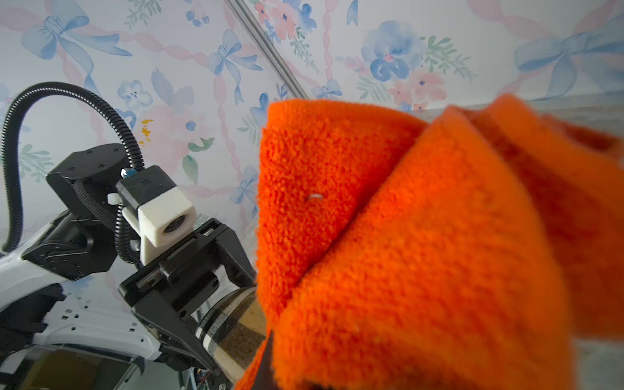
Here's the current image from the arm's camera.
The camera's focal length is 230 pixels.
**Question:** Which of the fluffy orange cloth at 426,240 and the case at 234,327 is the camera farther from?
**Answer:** The case.

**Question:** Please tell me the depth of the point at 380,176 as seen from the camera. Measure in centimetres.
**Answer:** Roughly 6.5cm.

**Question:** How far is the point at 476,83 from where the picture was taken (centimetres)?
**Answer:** Roughly 50.2cm.

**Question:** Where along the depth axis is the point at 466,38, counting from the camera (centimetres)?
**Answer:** Roughly 45.2cm.

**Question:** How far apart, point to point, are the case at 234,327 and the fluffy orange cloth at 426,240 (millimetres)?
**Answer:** Roughly 142mm.

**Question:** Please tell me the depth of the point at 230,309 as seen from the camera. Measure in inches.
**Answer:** Roughly 6.5in.

